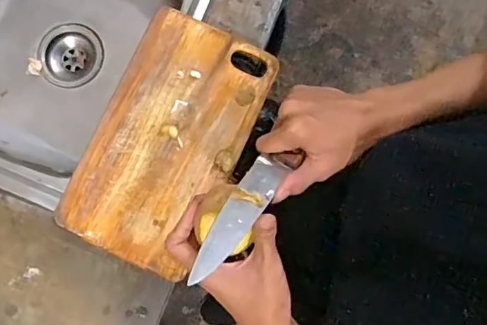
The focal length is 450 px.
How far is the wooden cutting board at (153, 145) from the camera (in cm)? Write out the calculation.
Edges: (223, 31), (113, 255)
Physical span ≈ 32.4 cm
Span in the image = √((223 - 113)² + (255 - 31)²) = 250 px
Depth = focal length · physical span / span in the image = 450 · 32.4 / 250 = 58.3 cm
